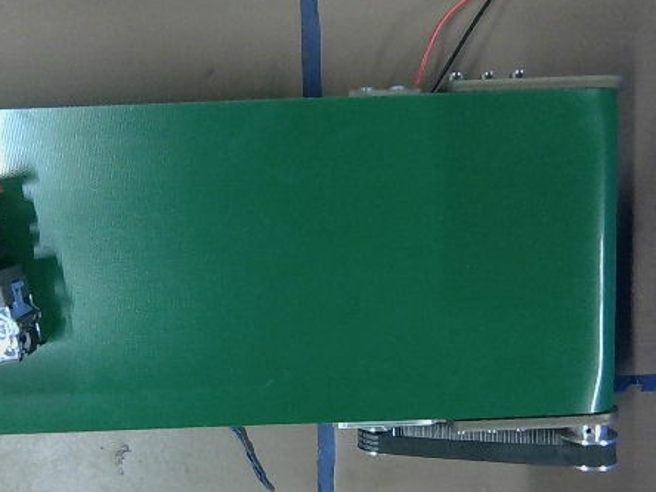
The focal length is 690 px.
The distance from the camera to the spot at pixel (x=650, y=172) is 39.0 centimeters.
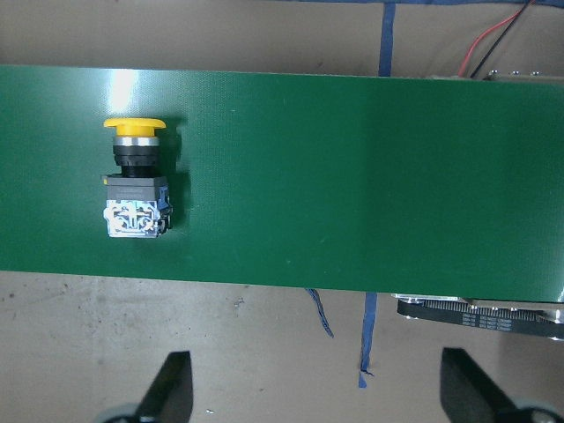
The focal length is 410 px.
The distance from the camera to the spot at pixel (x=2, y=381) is 38.7 centimeters.
